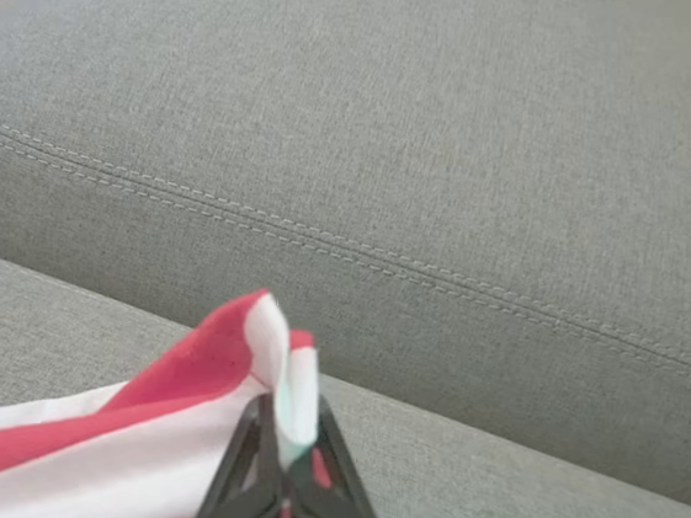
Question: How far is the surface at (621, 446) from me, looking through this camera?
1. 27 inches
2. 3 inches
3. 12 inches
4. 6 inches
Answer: 3. 12 inches

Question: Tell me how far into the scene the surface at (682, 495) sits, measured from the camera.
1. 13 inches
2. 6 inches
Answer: 1. 13 inches

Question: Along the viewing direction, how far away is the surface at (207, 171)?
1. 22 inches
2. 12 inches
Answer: 2. 12 inches

